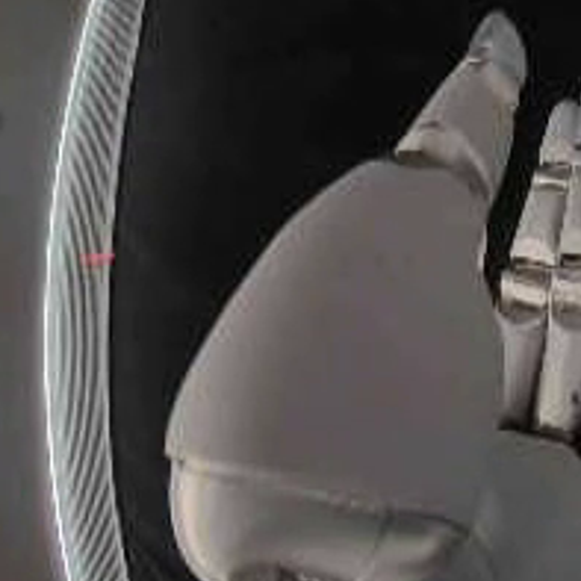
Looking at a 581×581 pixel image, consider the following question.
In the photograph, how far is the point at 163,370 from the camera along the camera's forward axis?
138.7 cm

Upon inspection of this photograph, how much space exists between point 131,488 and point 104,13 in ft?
5.047

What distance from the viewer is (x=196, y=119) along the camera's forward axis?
121.3cm

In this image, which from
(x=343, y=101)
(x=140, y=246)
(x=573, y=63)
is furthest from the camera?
(x=140, y=246)

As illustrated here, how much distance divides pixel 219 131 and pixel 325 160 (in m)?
0.424

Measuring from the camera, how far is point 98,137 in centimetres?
160.4

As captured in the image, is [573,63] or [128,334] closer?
[573,63]

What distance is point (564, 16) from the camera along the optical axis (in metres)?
0.452

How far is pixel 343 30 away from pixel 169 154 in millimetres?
757

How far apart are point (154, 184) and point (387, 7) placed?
98.2 cm

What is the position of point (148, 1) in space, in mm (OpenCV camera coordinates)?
(-690, -936, 1581)

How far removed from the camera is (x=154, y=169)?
1.419 m

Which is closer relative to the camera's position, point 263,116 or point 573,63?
point 573,63

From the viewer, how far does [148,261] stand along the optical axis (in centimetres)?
143.9

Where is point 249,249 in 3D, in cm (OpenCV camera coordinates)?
(-10.3, -7.9, 101.7)

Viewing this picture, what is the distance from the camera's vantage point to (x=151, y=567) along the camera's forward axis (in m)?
1.647

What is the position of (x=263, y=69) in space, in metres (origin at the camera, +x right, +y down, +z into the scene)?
(-0.088, -0.439, 0.979)

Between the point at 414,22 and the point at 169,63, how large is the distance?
1011mm

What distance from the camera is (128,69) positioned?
1.624 metres

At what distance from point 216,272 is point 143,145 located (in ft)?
2.137

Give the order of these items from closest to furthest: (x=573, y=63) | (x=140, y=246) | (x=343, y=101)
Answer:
(x=573, y=63)
(x=343, y=101)
(x=140, y=246)

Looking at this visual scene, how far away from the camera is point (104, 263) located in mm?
1692
